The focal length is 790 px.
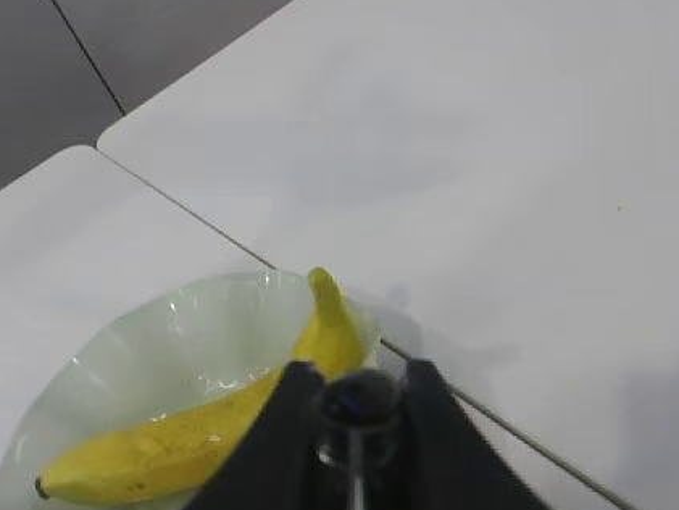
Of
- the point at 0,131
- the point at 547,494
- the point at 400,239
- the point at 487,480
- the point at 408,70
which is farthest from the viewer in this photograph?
the point at 0,131

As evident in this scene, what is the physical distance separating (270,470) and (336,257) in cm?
48.6

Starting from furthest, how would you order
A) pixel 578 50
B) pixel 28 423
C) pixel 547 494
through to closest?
pixel 578 50
pixel 28 423
pixel 547 494

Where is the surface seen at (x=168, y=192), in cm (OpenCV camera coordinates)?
(-15.3, -5.6, 71.1)

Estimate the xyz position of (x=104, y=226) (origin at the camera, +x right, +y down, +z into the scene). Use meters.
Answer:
(-0.207, -0.025, 0.704)

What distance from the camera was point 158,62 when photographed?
1440 mm

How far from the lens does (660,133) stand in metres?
0.555

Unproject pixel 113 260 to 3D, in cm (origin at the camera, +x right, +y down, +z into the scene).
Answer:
(-18.5, 0.4, 66.0)

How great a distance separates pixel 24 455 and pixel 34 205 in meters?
0.375

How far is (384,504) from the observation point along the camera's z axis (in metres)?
0.100

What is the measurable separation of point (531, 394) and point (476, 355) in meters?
0.043

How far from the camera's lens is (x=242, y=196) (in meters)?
0.668

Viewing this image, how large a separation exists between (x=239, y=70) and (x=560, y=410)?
55.5 centimetres

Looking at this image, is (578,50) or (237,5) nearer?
(578,50)

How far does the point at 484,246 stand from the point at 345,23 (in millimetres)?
408

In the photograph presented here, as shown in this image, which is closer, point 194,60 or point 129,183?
point 129,183

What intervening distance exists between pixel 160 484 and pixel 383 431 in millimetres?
374

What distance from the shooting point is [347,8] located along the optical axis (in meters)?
0.872

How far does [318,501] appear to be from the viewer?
3.88 inches

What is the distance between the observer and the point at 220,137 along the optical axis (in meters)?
0.752

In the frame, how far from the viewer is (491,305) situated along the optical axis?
0.493 m

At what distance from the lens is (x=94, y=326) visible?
60.4 centimetres

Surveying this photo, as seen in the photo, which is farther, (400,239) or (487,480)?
(400,239)
